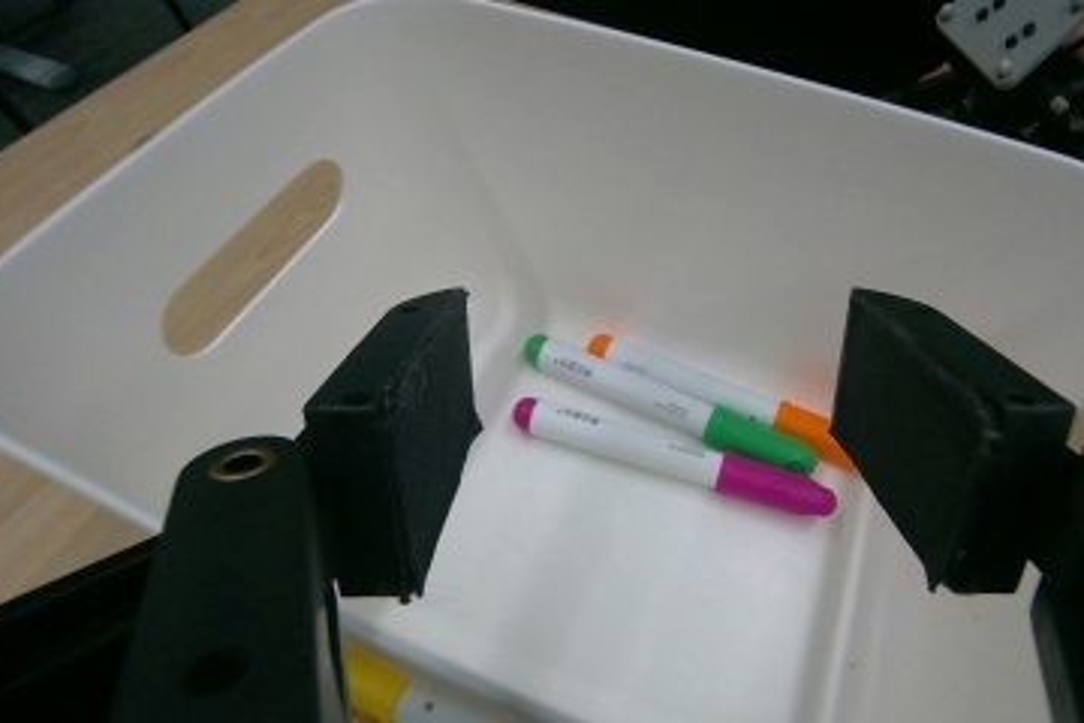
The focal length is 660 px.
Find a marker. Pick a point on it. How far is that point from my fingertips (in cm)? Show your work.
Where the fingertips would meet: at (646, 333), depth: about 10.8 cm
Marker: at (736, 474), depth: about 26.4 cm
Ahead = object depth - fingertip depth = 26.4 - 10.8 = 15.6 cm
Right of the fingertips: about 4.3 cm
Down from the fingertips: about 5.0 cm
Distance = sqrt(ahead^2 + right^2 + down^2) = sqrt(15.6^2 + 4.3^2 + 5.0^2) = 16.9 cm
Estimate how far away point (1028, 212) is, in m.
0.19
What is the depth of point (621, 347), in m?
0.29
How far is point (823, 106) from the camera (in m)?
0.20
